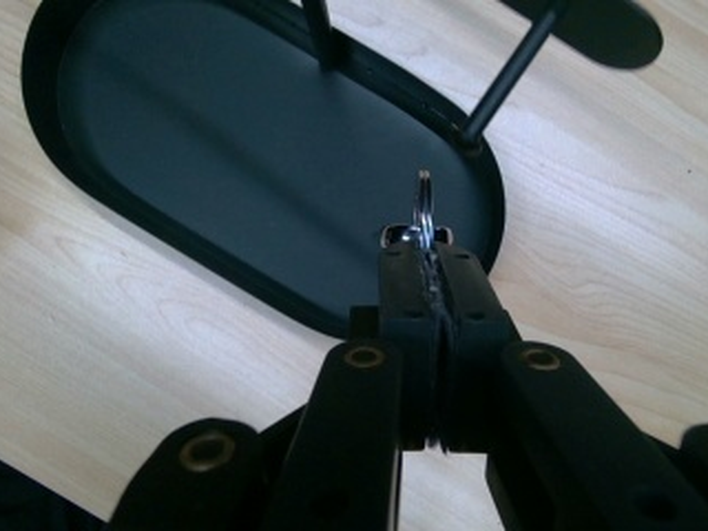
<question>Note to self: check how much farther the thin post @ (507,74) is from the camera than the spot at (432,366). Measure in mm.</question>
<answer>34mm</answer>
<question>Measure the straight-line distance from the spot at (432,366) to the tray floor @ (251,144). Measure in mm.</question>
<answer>252mm</answer>
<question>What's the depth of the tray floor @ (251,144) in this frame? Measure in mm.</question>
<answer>303mm</answer>
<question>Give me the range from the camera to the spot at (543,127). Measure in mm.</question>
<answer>296mm</answer>
